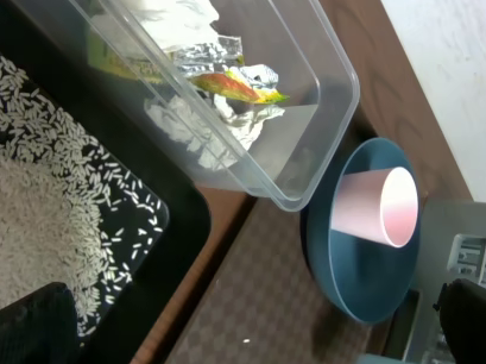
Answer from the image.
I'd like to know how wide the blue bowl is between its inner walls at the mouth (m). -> 0.189
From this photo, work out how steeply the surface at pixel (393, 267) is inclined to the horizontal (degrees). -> 46
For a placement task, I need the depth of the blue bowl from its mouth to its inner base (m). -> 0.042
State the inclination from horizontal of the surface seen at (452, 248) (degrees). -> 77
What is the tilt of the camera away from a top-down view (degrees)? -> 42
